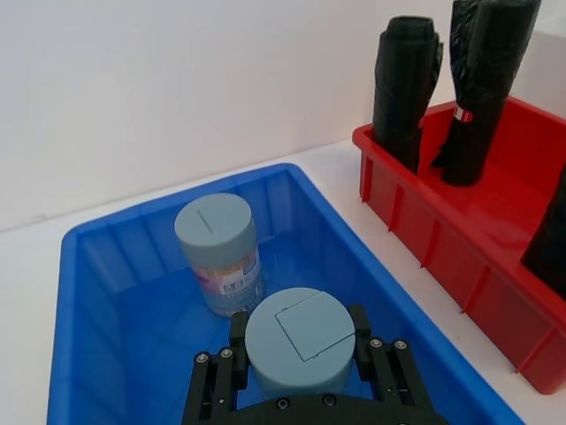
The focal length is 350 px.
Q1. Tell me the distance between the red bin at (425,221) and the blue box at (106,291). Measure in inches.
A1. 9.6 inches.

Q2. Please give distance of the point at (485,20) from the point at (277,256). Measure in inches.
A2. 9.7 inches.

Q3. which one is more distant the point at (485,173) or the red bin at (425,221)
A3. The point at (485,173).

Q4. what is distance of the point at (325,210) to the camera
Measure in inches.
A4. 9.5 inches.

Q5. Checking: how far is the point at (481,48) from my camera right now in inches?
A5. 10.8 inches.

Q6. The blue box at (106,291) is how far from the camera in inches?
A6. 10.1 inches.

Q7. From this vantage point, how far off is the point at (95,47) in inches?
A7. 11.4 inches.

